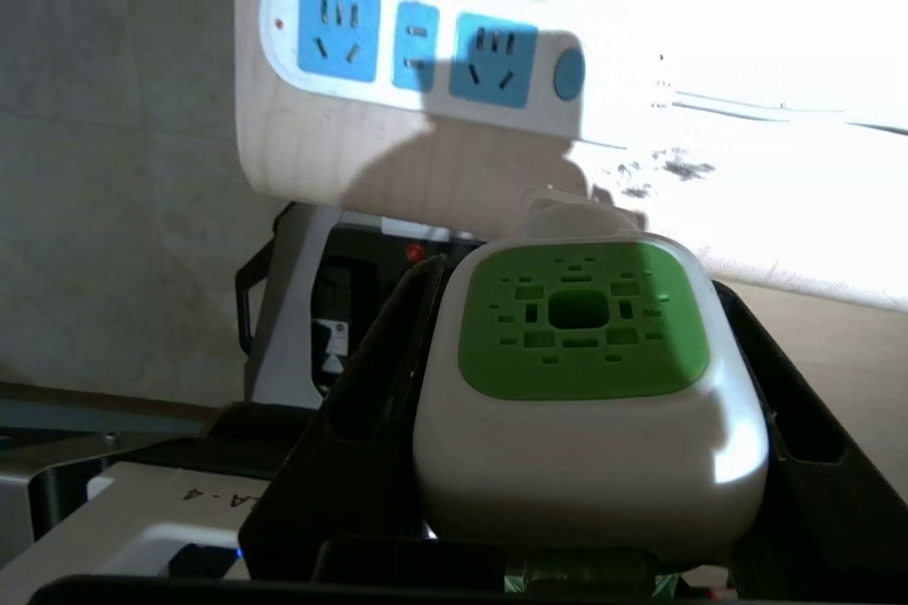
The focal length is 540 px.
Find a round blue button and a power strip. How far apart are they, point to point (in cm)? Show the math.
Round blue button: at (571, 61), depth ≈ 22.6 cm
Power strip: at (533, 65), depth ≈ 22.7 cm
Difference in the image plane ≈ 1.6 cm
Depth difference = 22.7 - 22.6 = 0.1 cm
Total distance = √(difference in the image plane² + depth difference²) = √(1.6² + 0.1²) = 1.6 cm
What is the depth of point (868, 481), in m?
0.069
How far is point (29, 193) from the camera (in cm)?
120.4
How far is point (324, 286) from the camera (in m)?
0.937
